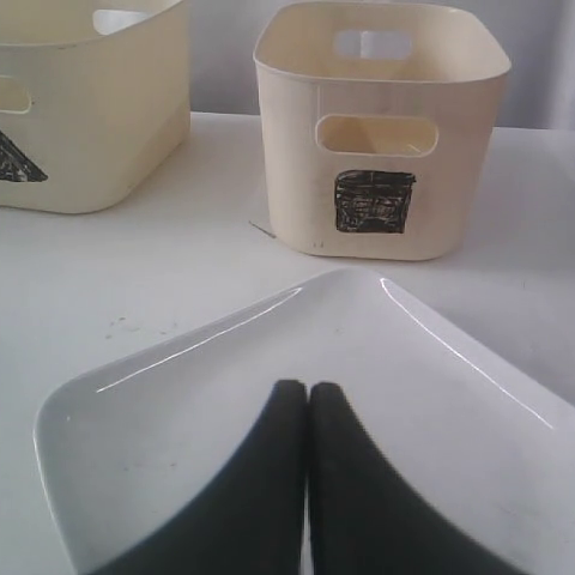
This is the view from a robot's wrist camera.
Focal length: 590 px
How far does the arm still need to advance before the fingertips are even with the white plate seen at [163, 406]? A rough figure will do. -> around 0.19 metres
Tell me whether the white plate seen at [163, 406] sits left of the fingers. Write 1 for yes and 0 for no. -> 1
